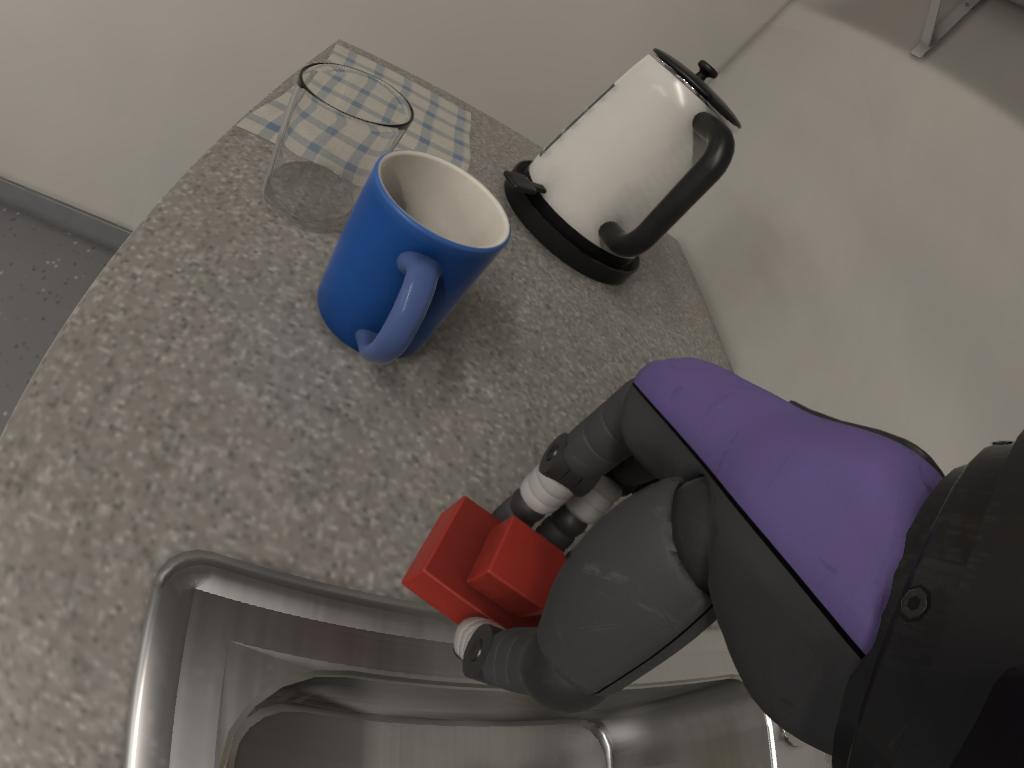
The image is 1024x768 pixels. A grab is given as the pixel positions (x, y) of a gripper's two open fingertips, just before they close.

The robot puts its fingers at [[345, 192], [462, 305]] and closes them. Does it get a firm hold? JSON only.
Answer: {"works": true}

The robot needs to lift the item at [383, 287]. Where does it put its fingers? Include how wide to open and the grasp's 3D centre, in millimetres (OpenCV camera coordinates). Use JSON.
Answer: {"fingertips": [[345, 194], [470, 302]], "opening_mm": 90, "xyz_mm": [-55, -71, 246]}

